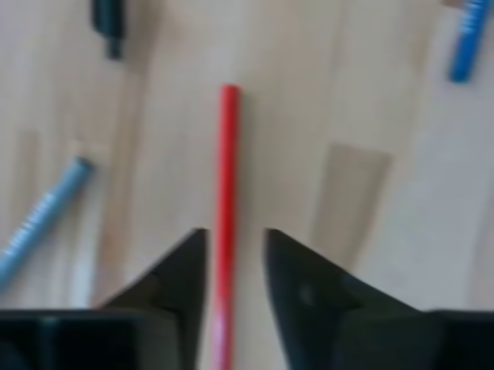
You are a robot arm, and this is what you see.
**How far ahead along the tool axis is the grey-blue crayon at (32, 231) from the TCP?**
1.0 inches in the pointing direction.

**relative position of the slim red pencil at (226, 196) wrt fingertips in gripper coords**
Estimate: 0.1 inches to the left, 0.1 inches up and 1.6 inches forward.

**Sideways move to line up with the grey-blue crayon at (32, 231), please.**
3.3 inches to the left.

